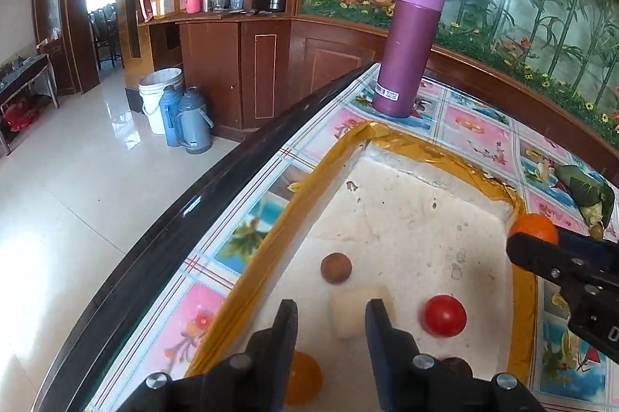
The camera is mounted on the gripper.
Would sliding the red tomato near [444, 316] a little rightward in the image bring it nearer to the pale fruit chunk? no
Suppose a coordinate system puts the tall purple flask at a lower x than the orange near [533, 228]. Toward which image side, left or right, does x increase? right
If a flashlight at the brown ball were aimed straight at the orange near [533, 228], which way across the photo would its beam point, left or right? right
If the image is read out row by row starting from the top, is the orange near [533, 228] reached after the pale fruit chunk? no
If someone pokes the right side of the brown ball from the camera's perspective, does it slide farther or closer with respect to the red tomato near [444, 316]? farther
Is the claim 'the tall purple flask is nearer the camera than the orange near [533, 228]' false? yes
